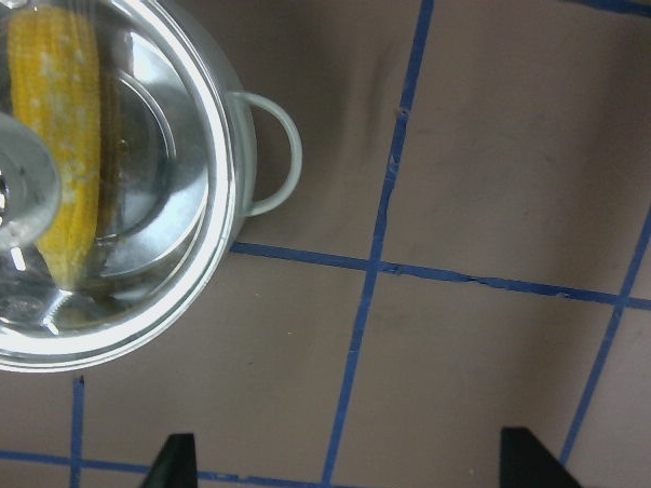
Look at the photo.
Seen from the wrist camera, the lid at <105, 80> is offset from the fingertips by 14.4 cm to the left.
The gap between the jaw tips and the corn at <52, 40> is about 27.8 cm.
In the gripper's frame, the lid at <105, 80> sits relative to its pointing line, up or down, at 15.5 cm up.
In the gripper's forward direction, the gap from the tips to the lid at <105, 80> measures 18.4 cm.
